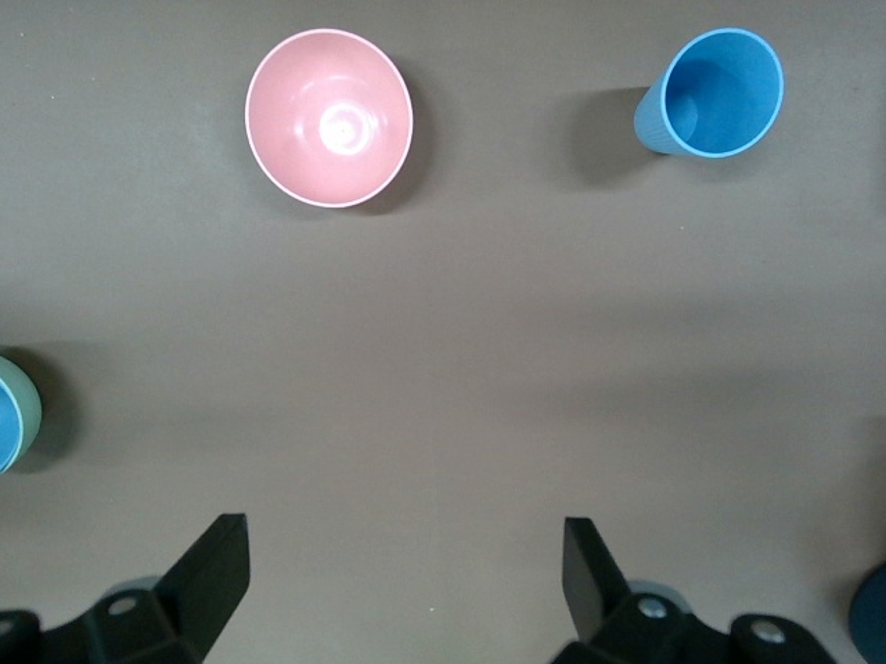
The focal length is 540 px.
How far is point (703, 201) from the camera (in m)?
0.48
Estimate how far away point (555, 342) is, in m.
0.51
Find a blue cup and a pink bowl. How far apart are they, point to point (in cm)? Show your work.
Blue cup: at (712, 104), depth ≈ 44.0 cm
Pink bowl: at (327, 97), depth ≈ 45.9 cm
Gap across the image ≈ 32.3 cm
Depth gap = 45.9 - 44.0 = 1.9 cm
Straight-line distance = sqrt(gap across the image^2 + depth gap^2) = sqrt(32.3^2 + 1.9^2) = 32.4 cm
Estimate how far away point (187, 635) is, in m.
0.11
